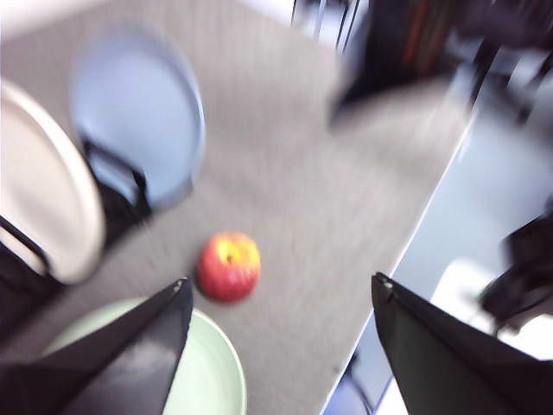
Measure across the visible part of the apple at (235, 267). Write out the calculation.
Physical size ~ 7.1 cm
Opposite edges: (196, 267), (260, 267)
Apparent size = 260 - 196 = 64 px
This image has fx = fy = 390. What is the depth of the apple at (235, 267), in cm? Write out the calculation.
Distance = focal length * physical size / apparent size = 390 * 7.1 / 64 = 43.3 cm
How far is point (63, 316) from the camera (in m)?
0.431
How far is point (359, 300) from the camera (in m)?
0.501
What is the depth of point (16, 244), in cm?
44.9
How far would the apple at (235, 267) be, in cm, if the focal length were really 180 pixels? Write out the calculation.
Distance = focal length * physical size / apparent size = 180 * 7.1 / 64 = 20.0 cm
